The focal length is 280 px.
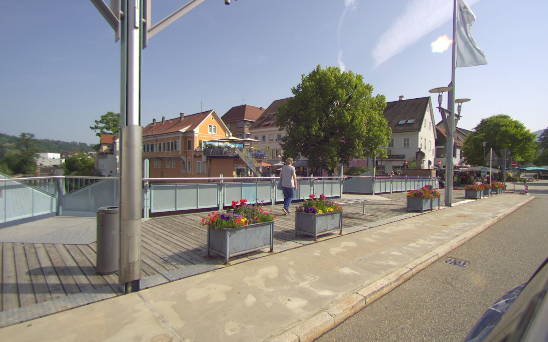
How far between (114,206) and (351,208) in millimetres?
7349

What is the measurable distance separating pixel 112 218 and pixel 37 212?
159 cm

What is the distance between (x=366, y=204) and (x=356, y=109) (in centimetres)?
1975

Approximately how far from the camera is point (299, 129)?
28.4m

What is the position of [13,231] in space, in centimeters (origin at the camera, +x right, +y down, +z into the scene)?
(-507, 121, 559)

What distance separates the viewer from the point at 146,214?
728cm

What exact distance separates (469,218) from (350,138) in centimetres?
2211

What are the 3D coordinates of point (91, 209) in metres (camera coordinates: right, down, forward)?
(-4.60, 1.03, 7.29)

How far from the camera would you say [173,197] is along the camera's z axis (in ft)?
25.5

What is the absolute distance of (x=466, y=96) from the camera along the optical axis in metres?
12.1

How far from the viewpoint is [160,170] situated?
58.8m

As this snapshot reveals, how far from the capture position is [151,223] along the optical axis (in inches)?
2408

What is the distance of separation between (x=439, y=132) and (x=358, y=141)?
32.4m

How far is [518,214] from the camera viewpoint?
407 inches

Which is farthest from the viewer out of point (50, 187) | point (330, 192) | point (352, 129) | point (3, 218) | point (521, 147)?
point (521, 147)

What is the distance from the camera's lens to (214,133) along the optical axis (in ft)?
173

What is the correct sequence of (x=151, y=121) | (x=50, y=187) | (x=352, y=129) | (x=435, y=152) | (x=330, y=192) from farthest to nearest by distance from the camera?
(x=151, y=121) → (x=435, y=152) → (x=352, y=129) → (x=330, y=192) → (x=50, y=187)

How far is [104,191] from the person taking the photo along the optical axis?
287 inches

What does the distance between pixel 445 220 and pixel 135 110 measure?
8.39 meters

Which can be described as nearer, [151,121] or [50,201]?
[50,201]

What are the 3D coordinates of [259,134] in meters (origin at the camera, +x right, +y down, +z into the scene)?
(-2.50, -7.29, 63.81)

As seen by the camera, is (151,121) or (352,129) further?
(151,121)

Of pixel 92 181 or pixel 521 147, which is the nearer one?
pixel 92 181
